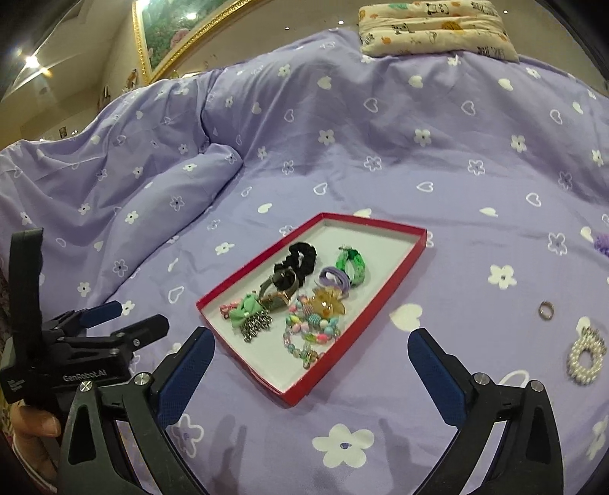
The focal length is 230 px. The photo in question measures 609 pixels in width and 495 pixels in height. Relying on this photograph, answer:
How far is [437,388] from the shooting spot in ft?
0.25

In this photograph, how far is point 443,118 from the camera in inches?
15.84

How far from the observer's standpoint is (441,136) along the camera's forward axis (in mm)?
417

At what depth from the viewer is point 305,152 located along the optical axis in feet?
1.88

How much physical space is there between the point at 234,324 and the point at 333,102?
543 millimetres

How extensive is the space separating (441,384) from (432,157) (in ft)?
1.68

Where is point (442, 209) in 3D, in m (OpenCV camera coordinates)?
(0.233, -0.090, 0.356)

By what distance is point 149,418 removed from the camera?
4.6 centimetres

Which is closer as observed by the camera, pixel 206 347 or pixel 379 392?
pixel 206 347

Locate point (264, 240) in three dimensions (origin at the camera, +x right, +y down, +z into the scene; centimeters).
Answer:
(-8.6, -4.0, 44.8)

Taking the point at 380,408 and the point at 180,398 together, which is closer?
the point at 180,398

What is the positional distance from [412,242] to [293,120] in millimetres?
472

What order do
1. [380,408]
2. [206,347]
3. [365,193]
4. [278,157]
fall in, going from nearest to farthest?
[206,347] → [380,408] → [365,193] → [278,157]

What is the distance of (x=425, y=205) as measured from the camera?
15.00 inches

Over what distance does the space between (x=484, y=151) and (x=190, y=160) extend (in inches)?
33.33

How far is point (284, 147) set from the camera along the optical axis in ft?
2.00

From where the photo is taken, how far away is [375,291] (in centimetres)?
27.7
